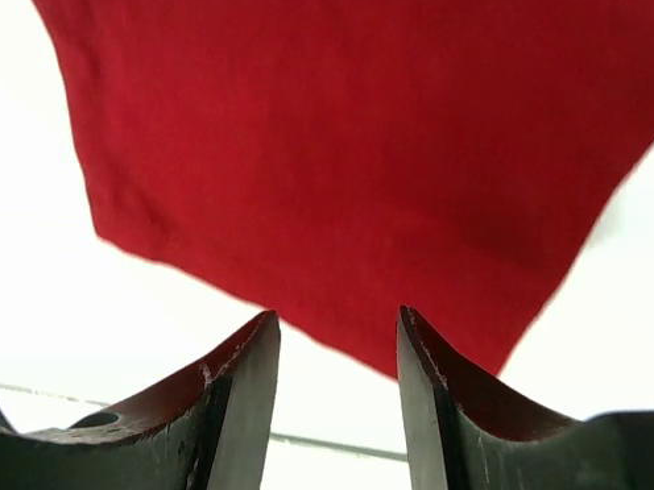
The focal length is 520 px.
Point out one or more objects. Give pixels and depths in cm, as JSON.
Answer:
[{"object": "red shirt", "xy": [354, 129], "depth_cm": 17.5}]

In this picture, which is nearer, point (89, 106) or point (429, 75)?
point (429, 75)

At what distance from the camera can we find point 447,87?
15.5 centimetres

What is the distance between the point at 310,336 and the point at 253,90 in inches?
4.43

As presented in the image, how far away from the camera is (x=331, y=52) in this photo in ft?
0.534

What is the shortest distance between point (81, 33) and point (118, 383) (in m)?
0.230

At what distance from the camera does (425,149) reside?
168 mm

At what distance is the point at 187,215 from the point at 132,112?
0.155 feet

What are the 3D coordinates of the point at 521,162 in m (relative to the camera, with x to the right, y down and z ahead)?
(0.060, -0.025, 0.157)

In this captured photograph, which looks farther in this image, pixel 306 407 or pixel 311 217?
pixel 306 407

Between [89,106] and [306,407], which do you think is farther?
[306,407]

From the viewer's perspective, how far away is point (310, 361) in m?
0.252

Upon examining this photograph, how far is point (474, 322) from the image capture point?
19.9 centimetres

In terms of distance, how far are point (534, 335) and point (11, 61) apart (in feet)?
0.777

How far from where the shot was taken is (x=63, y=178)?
0.819 ft

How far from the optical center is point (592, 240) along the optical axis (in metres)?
0.161

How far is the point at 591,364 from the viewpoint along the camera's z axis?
18.8 centimetres

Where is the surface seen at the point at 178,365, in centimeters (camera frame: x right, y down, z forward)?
(-8.5, 6.9, 30.3)
